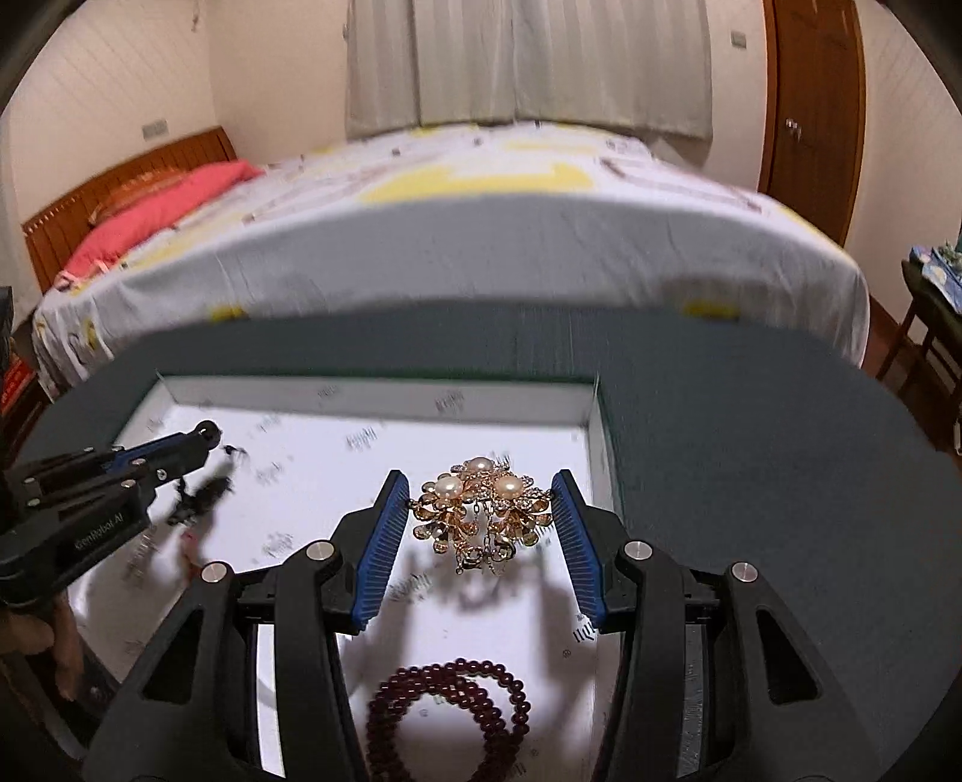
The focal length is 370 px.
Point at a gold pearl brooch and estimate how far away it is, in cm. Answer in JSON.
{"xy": [479, 492], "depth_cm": 11.0}
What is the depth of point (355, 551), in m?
0.07
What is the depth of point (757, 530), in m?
0.14
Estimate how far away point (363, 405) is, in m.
0.20
